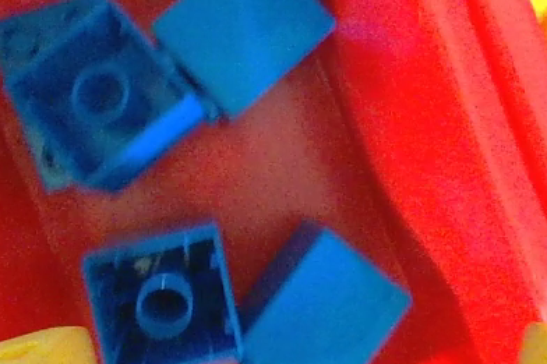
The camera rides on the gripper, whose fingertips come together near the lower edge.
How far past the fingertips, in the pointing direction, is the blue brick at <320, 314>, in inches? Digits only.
1.6
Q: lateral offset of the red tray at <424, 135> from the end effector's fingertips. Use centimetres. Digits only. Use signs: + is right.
2.8
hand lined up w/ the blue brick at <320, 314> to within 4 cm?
Yes
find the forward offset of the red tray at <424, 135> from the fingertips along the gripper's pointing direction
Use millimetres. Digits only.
48
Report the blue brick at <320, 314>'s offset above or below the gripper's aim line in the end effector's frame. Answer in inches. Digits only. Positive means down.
1.1
